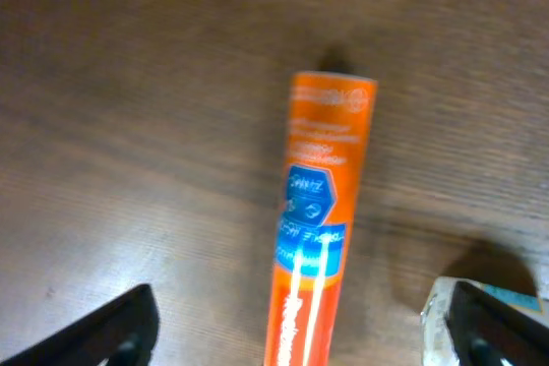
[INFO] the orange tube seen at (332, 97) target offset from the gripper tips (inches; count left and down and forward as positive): (0, -2, 1)
